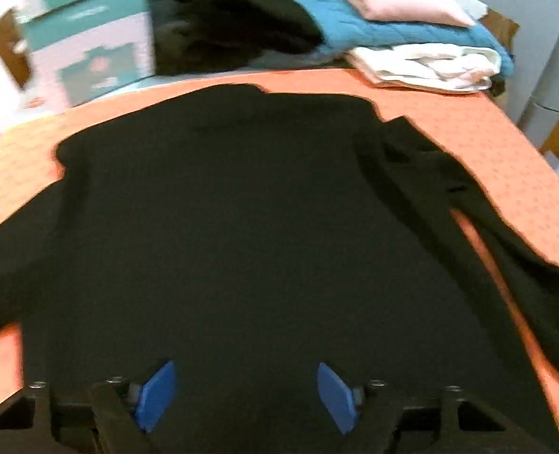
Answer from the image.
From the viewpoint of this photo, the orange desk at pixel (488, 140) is 0.451 metres away.
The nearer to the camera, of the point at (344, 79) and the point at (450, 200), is the point at (450, 200).
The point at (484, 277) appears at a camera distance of 0.273 metres.
